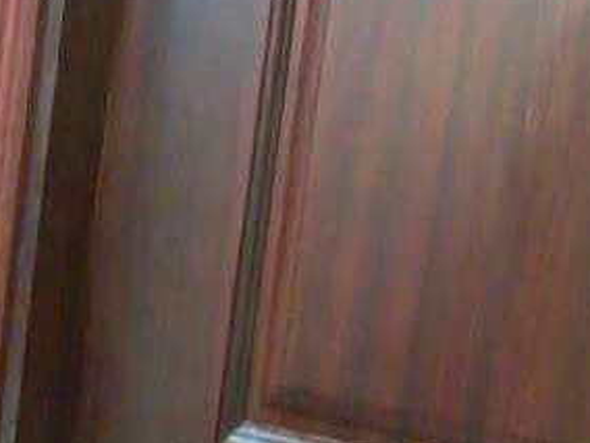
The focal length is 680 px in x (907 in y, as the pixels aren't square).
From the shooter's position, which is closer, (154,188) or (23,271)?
(23,271)

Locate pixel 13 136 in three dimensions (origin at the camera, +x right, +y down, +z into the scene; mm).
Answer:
(-177, -39, 468)

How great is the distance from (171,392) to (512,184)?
1.021ft

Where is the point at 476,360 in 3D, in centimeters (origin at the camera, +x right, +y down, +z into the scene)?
(15.4, 8.7, 54.5)

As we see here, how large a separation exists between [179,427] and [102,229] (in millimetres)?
133

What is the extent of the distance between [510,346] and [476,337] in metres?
0.029

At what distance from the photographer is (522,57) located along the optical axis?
56.1 centimetres

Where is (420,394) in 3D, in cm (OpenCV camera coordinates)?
(10.6, 10.8, 54.6)

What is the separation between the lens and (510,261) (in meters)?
0.549

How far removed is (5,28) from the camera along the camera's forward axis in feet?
1.546

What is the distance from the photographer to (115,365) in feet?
1.836

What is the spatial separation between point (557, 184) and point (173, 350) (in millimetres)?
338

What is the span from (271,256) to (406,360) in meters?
0.129

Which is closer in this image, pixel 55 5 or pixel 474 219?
pixel 55 5

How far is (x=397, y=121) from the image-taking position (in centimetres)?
56.3

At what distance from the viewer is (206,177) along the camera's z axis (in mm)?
568

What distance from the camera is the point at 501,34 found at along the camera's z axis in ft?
1.848

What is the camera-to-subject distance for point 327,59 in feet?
1.871

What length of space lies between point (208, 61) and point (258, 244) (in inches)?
4.63

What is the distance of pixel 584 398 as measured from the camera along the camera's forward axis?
1.760ft

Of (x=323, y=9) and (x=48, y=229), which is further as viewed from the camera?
(x=323, y=9)
